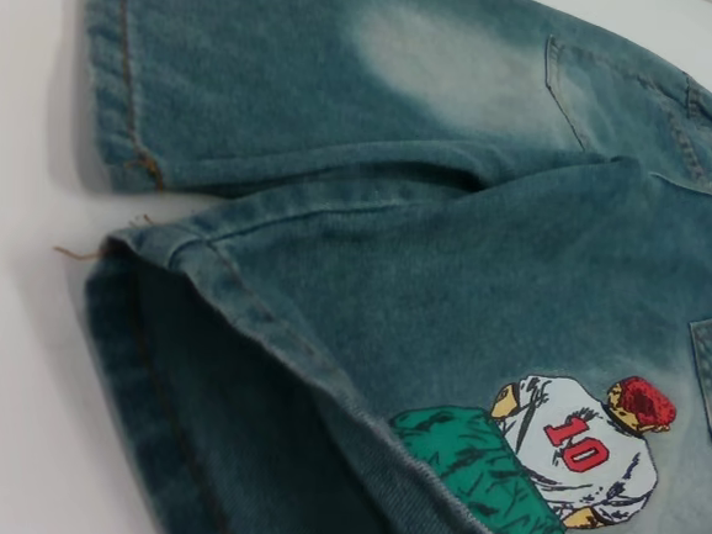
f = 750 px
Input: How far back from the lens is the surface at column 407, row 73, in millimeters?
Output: It's roughly 346 millimetres from the lens.
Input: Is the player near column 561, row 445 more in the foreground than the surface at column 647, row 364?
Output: yes
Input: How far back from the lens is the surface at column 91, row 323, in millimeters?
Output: Roughly 197 millimetres from the viewpoint.
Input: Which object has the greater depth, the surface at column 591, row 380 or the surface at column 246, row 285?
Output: The surface at column 591, row 380 is further.
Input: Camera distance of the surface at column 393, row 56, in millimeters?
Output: Maybe 348 millimetres.
